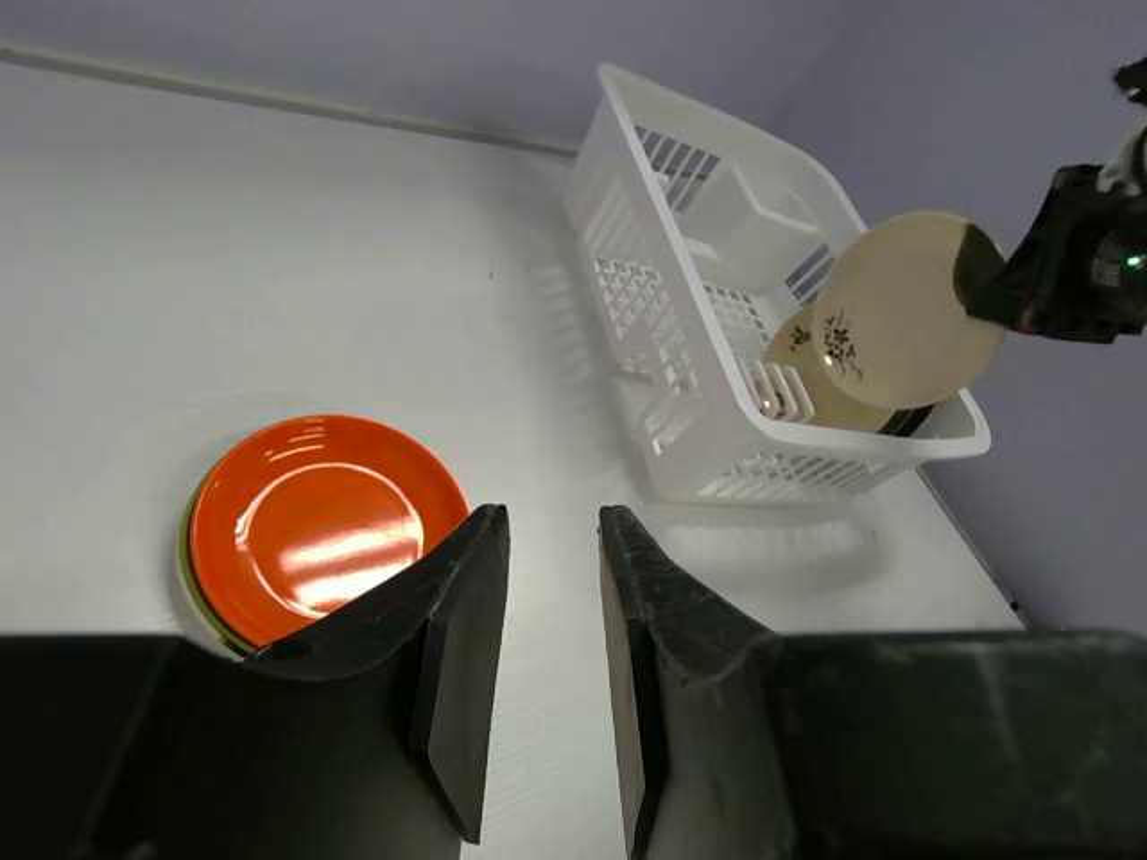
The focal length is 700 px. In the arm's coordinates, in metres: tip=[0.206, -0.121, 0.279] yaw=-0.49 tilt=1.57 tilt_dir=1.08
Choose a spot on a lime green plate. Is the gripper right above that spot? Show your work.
Lime green plate: pixel (189, 579)
Going straight down, the gripper lands at: (304, 785)
Error right in the picture ≈ -0.079 m
Error up in the picture ≈ 0.082 m
Picture right, in the arm's axes = (cos(yaw), sin(yaw)) = (cos(-0.49), sin(-0.49)) = (0.882, -0.471)
Picture up, in the arm's axes = (-sin(yaw), cos(yaw)) = (0.471, 0.882)
Move = error right · picture right + error up · picture up = -0.079 · (0.882, -0.471) + 0.082 · (0.471, 0.882) = (-0.031, 0.110) m
Target = tip + move = (0.206, -0.121) + (-0.031, 0.110) = (0.175, -0.011) m
Length of the move = √((-0.031)² + 0.110²) = 0.114 m
Lined up (within 0.02 m)? 0.114 ≥ 0.02, so no
